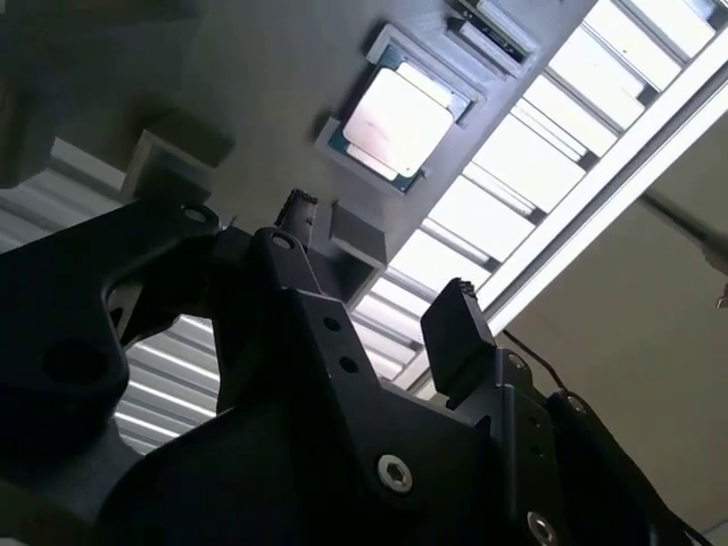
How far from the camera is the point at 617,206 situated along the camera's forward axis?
0.851ft

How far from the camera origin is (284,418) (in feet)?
0.242

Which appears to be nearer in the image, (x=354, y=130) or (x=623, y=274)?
(x=354, y=130)

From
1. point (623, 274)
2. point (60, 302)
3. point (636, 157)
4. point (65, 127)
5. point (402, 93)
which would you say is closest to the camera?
point (60, 302)

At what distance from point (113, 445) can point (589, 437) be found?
9.4 cm

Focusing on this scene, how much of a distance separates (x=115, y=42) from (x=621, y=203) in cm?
27.7

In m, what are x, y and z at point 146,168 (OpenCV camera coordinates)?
(-0.100, -0.048, 0.206)

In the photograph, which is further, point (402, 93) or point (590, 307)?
point (590, 307)

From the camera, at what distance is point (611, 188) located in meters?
0.256

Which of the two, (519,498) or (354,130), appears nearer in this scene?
(519,498)

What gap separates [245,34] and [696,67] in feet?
0.722

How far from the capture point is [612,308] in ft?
4.338

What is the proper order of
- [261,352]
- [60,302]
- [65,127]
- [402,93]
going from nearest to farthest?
[60,302], [261,352], [402,93], [65,127]

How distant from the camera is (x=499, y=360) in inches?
4.55

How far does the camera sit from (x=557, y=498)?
2.96 inches

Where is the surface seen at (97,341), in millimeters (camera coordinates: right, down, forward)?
(-38, 10, 63)

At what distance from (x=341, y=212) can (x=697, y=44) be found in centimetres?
19.2

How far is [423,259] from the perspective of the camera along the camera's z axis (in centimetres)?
27.7

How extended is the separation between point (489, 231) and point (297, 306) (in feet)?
0.671

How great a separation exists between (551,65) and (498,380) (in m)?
0.180

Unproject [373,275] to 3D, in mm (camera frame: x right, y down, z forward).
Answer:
(5, 2, 229)

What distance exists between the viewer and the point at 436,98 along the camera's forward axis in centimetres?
20.8

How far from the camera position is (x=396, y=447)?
0.219ft
